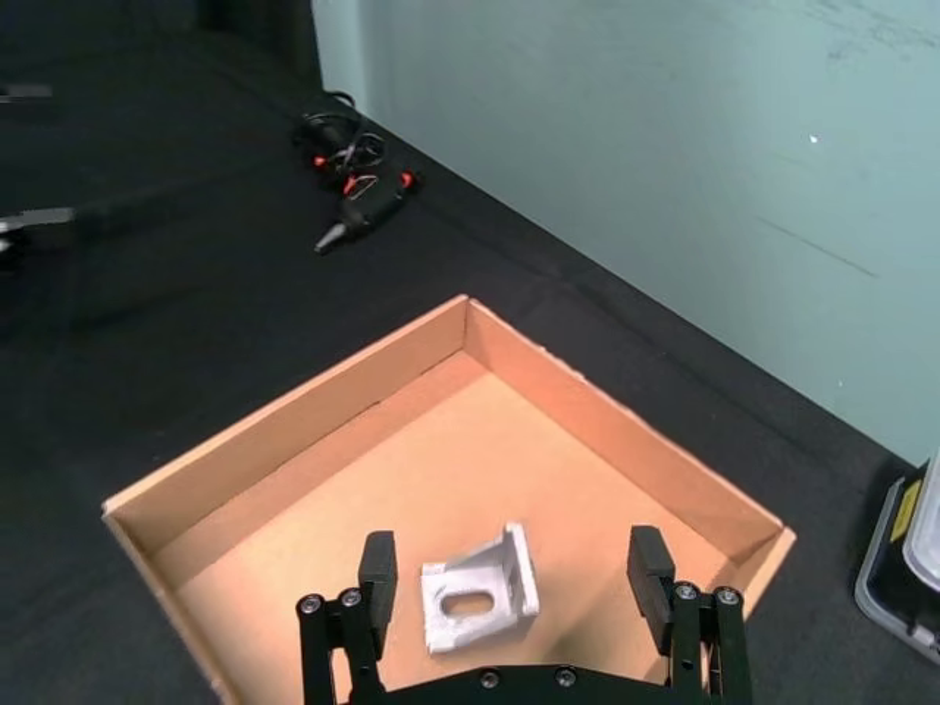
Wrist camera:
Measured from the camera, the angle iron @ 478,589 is 0.244m away.
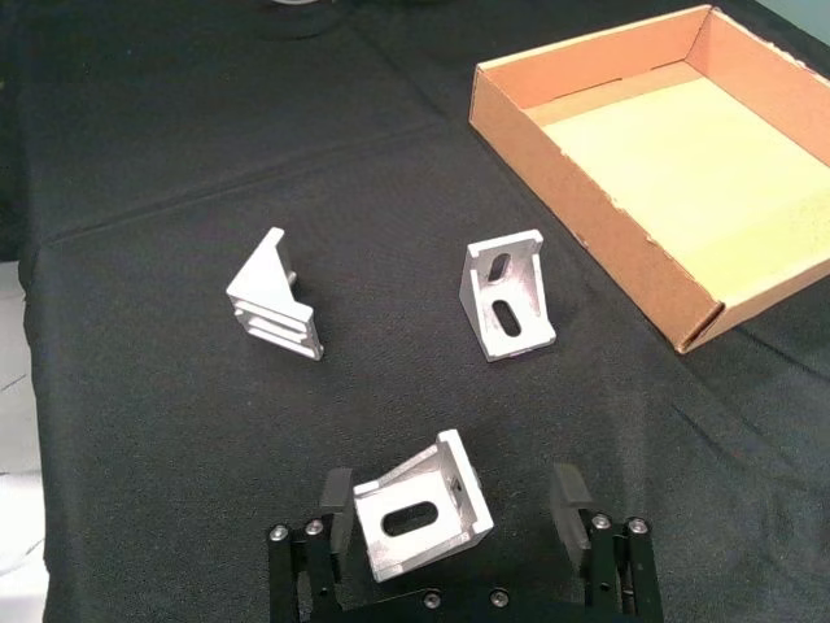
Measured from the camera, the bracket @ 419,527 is 0.198m away.
